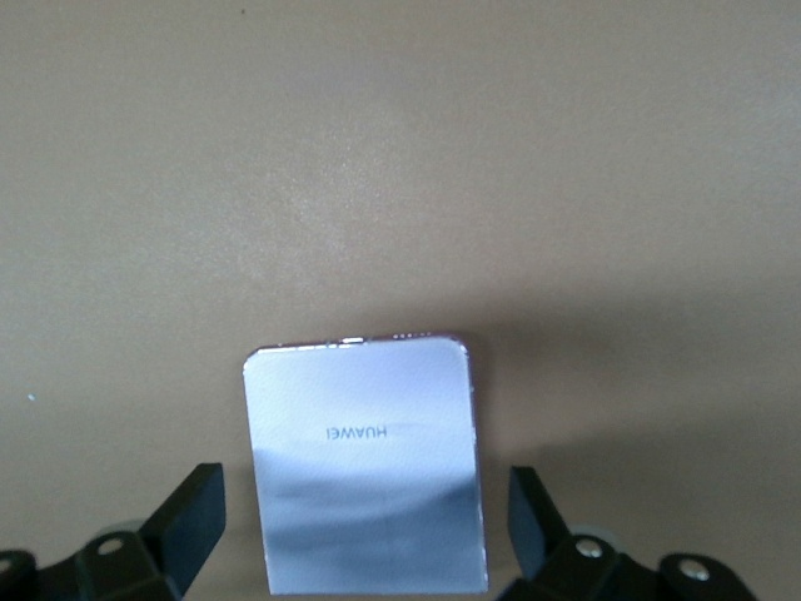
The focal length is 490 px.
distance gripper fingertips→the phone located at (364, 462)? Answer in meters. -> 0.013 m
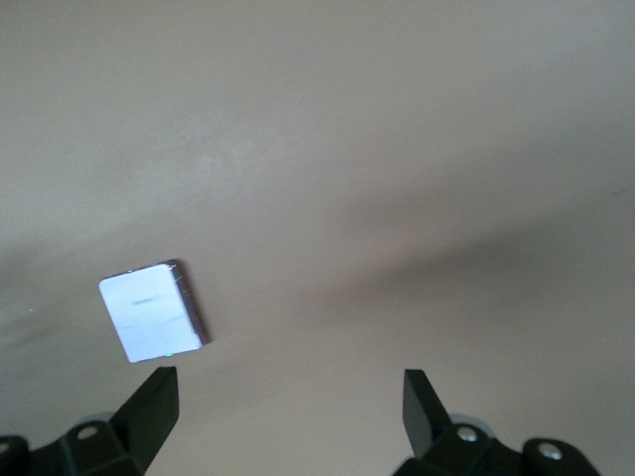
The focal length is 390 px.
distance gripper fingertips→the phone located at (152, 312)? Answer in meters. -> 0.228 m
